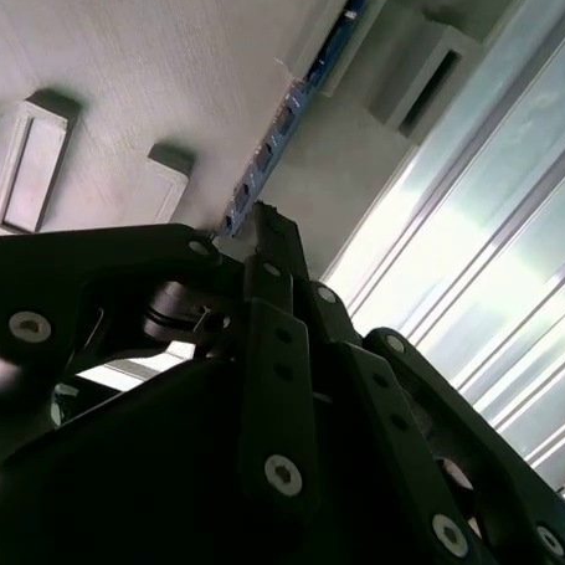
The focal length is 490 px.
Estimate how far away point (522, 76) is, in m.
0.18
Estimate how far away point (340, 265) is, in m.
0.23
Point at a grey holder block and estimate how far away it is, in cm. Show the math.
Position in the image: (47, 116)
Opposite edges: (8, 155), (57, 172)
Apparent size = sqrt((57 - 8)**2 + (172 - 155)**2) = 52 px
Physical size ~ 1.8 cm
Distance from the camera = focal length * physical size / apparent size = 490 * 1.8 / 52 = 17.0 cm
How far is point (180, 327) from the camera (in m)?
0.12
